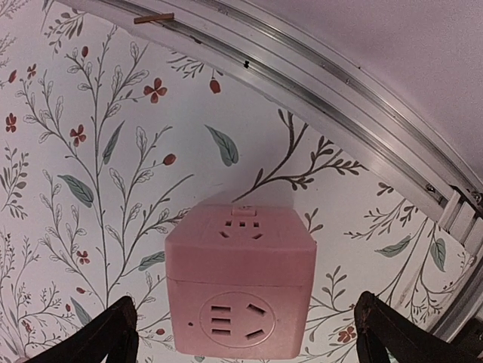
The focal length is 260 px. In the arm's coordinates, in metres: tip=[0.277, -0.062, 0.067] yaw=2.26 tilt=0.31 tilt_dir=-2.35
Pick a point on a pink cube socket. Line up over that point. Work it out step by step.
Pink cube socket: at (240, 262)
Where the gripper would land: (245, 312)
Offset right in the picture ≈ -0.001 m
Offset up in the picture ≈ 0.022 m
Picture right, in the arm's axes = (cos(yaw), sin(yaw)) = (cos(2.26), sin(2.26)) = (-0.636, 0.772)
Picture up, in the arm's axes = (-sin(yaw), cos(yaw)) = (-0.772, -0.636)
Move = offset right · picture right + offset up · picture up = -0.001 · (-0.636, 0.772) + 0.022 · (-0.772, -0.636) = (-0.016, -0.015) m
Goal = tip + move = (0.277, -0.062) + (-0.016, -0.015) = (0.261, -0.077) m
Length of the move = √((-0.016)² + (-0.015)²) = 0.022 m
Lined up to begin with (within 0.02 m)? 0.022 ≥ 0.02, so no
